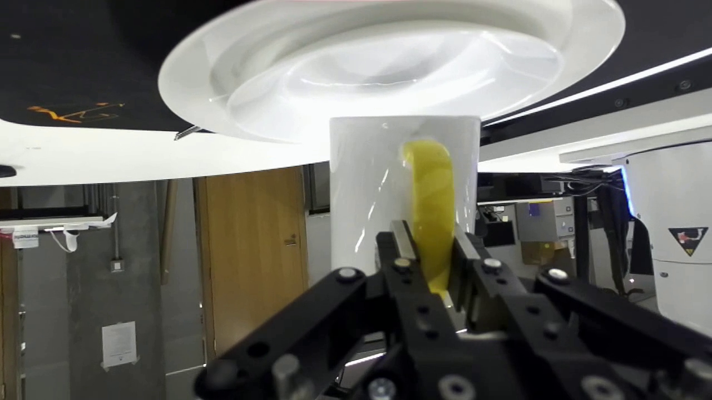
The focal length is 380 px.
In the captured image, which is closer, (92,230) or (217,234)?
(92,230)

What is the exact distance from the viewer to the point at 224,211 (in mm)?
3616

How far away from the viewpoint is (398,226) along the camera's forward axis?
160 millimetres

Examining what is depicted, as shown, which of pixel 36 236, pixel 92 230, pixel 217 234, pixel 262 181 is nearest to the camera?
pixel 36 236

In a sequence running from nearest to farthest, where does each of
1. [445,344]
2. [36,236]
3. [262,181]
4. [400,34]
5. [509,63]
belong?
1. [445,344]
2. [400,34]
3. [509,63]
4. [36,236]
5. [262,181]

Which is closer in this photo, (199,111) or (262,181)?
(199,111)

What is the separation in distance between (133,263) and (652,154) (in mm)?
3240

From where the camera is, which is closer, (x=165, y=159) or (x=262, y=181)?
(x=165, y=159)

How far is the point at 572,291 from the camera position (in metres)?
0.113

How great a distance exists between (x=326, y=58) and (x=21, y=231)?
201.5 centimetres

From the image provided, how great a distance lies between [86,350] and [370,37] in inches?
135.47

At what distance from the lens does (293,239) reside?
3.993m

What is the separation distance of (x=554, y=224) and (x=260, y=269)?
3.728 m

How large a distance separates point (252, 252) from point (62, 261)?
151.8cm

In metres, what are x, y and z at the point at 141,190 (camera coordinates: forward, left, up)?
(2.996, 1.646, 0.072)

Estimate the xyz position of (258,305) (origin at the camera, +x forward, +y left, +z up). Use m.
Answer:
(3.736, 0.901, -1.046)

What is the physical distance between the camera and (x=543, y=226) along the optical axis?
5.003 meters

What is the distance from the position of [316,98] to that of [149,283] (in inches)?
126.99

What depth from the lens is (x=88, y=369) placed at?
2.760m

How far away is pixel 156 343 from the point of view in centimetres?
299.4

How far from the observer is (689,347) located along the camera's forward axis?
88 millimetres

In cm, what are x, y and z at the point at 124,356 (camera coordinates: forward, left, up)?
(287.9, 170.7, -119.2)

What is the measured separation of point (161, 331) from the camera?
9.894 feet
